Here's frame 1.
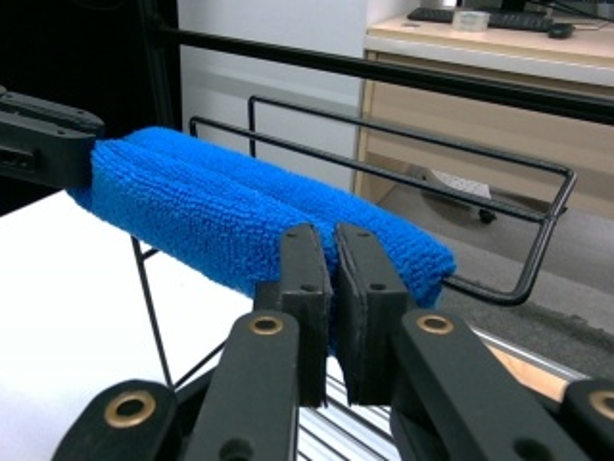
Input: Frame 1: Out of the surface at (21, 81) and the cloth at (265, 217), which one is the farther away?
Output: the surface at (21, 81)
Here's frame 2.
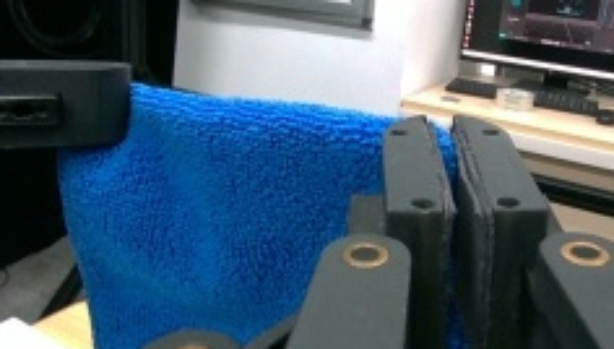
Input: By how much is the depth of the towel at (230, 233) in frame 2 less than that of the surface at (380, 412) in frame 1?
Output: 21.7 centimetres
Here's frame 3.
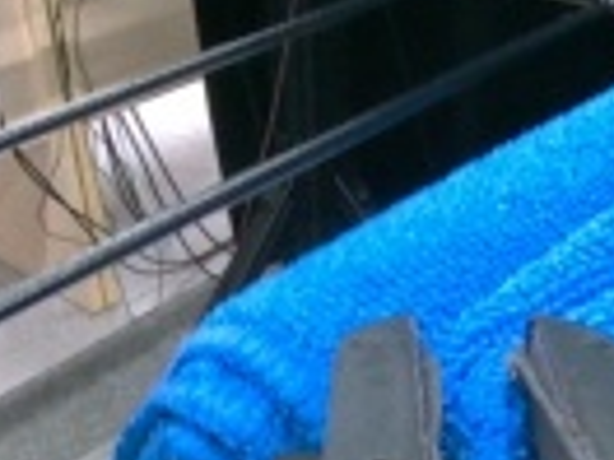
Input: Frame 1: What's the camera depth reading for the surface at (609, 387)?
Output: 5.7 centimetres
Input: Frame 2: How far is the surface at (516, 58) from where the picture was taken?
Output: 168.0 centimetres
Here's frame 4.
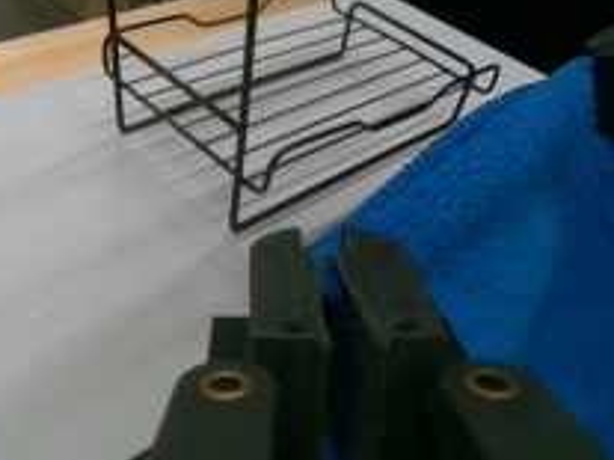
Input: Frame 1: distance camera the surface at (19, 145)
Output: 15.2 centimetres
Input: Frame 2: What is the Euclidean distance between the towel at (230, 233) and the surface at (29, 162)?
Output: 185.4 centimetres
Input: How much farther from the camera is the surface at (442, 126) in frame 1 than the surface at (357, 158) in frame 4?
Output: 95.7 centimetres
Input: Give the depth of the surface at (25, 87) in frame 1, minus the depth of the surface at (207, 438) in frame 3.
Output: 121.6 centimetres
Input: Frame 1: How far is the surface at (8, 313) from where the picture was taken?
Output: 45.3 centimetres
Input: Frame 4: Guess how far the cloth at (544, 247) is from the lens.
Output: 16.1 centimetres
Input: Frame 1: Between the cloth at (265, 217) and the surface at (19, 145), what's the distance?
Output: 10.9 centimetres
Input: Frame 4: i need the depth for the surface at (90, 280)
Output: 29.3 centimetres
